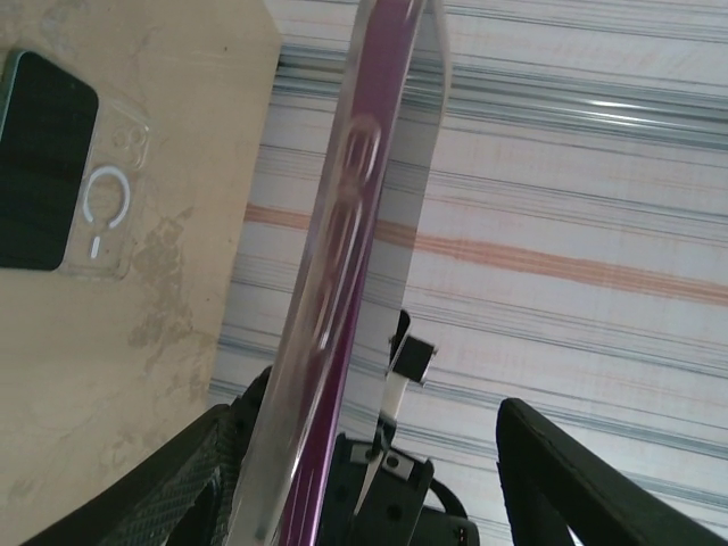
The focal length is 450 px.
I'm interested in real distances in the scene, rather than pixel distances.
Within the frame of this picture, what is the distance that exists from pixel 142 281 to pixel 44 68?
0.223m

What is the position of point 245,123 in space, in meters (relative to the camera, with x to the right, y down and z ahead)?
(-0.162, -0.208, 0.626)

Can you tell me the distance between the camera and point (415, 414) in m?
0.703

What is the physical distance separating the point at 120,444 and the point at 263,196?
0.431 m

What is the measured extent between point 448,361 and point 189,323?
391 millimetres

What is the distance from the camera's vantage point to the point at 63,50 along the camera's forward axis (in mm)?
321

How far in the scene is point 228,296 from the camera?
75.0cm

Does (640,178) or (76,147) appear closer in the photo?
(76,147)

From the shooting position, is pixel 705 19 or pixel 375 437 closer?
pixel 375 437

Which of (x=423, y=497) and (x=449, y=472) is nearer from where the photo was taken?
(x=423, y=497)

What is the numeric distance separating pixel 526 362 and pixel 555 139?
1.168 feet

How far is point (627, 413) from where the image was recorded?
0.666m

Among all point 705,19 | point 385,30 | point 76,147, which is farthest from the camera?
point 705,19

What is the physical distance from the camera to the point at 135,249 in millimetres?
443

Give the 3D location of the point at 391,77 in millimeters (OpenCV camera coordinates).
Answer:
(6, -36, 82)

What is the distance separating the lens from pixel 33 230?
31.8 cm

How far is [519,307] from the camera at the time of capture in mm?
695

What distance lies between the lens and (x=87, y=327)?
397mm

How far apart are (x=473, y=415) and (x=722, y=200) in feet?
1.645

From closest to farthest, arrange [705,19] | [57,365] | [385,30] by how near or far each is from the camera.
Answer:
[385,30], [57,365], [705,19]

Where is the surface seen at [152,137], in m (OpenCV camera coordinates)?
(-0.205, -0.132, 0.437)

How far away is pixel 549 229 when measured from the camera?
0.696 metres

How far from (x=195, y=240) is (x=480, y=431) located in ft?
1.668
